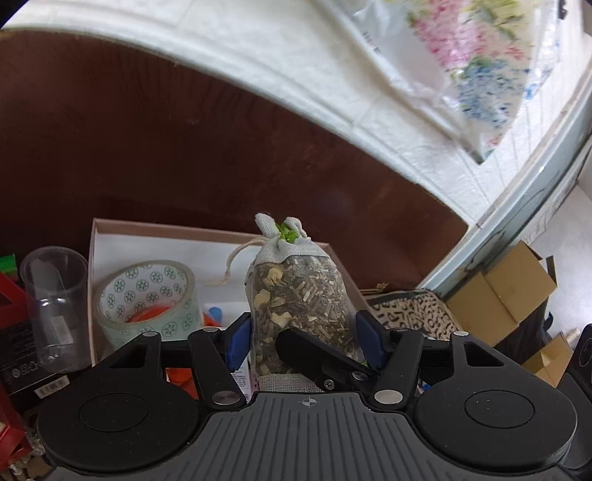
### Is there a shallow white-lined box in view? (yes/no)
Yes

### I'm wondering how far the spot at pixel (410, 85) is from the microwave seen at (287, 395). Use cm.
No microwave in view

### From this vantage point, how far off is the spot at pixel (446, 56)? Use cm.
18.9

